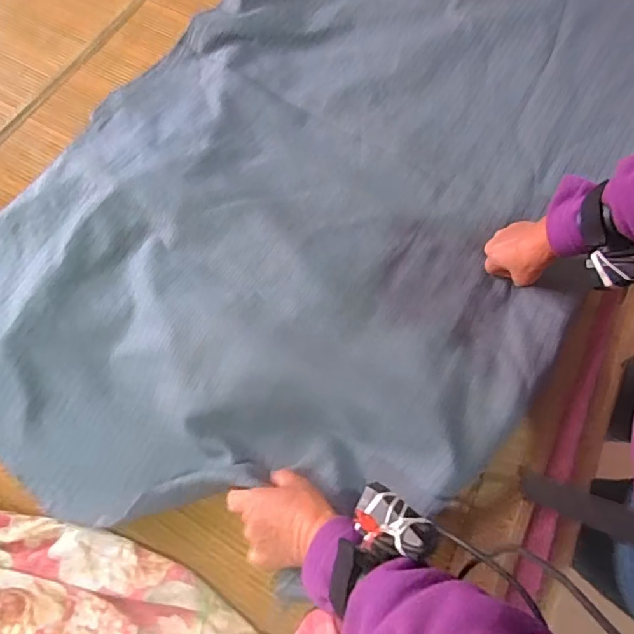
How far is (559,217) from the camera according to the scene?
48.7 centimetres

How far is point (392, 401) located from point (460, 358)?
99mm

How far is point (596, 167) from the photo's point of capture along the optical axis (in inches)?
25.70

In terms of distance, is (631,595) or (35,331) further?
(35,331)

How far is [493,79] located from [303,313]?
486mm

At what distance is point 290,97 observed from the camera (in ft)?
2.378

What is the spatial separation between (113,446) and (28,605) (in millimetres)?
154

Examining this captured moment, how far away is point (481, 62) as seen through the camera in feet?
2.307

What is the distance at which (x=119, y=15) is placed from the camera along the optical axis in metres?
0.807

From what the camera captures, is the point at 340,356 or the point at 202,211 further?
the point at 202,211

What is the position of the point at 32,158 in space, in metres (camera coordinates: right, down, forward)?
(-0.437, -0.252, 0.739)

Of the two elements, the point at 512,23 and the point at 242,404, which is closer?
the point at 242,404

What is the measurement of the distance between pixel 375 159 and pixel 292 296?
0.812 ft

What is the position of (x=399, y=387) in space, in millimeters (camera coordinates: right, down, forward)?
(95, 72, 556)

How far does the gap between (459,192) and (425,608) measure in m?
0.493

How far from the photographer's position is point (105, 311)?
635mm

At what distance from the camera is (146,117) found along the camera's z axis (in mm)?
719

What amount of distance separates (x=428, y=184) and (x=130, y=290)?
1.412 feet

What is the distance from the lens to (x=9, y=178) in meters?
0.732

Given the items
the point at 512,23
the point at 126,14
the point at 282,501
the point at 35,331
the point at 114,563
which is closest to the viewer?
the point at 282,501

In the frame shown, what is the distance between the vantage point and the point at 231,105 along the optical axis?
0.714 m

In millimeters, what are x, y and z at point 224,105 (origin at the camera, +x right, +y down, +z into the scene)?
(-142, -335, 714)

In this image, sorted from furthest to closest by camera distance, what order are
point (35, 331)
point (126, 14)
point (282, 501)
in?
point (126, 14) → point (35, 331) → point (282, 501)
